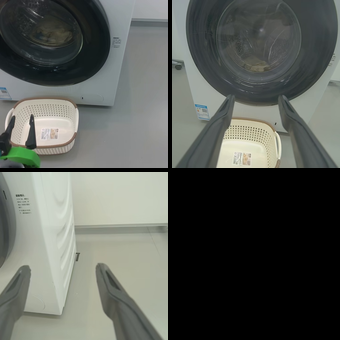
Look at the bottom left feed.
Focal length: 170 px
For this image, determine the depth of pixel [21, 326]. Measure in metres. 0.608 metres
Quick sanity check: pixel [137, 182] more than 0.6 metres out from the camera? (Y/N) Y
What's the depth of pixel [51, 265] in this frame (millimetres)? 466 millimetres
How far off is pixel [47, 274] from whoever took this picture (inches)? 19.0 inches
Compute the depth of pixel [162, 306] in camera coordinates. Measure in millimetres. 668 millimetres
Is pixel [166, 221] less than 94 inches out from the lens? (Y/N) Y
